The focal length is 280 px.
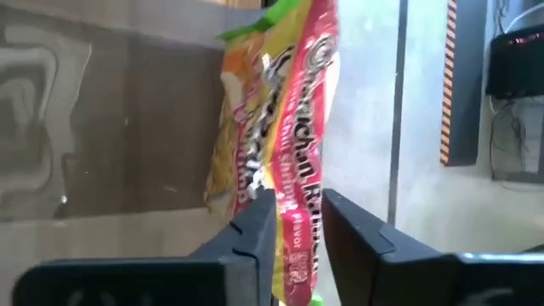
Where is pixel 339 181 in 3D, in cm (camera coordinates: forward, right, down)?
(141.8, 32.1, 14.4)

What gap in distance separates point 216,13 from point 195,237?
0.172 metres

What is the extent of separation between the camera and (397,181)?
166.2 cm

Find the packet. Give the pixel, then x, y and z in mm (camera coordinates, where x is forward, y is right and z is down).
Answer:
(280,127), at (118, 2, -11)

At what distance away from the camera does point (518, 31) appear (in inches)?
82.43

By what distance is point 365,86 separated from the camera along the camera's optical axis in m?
1.479

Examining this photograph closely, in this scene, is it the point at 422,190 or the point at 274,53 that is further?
the point at 422,190

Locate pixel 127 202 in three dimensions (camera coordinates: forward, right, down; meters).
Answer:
(0.184, -0.101, 0.033)

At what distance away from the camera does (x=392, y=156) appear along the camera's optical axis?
1.622 m

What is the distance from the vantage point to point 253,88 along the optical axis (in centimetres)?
14.0

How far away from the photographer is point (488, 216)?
2.293 m

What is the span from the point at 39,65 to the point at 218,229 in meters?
0.156

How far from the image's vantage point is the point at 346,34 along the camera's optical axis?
4.571 feet

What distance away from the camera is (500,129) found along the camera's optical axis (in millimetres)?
2324

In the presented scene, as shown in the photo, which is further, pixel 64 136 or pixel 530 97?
pixel 530 97

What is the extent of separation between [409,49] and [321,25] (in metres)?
1.822

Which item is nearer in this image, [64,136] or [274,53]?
[274,53]

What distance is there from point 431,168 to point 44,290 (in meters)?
2.095
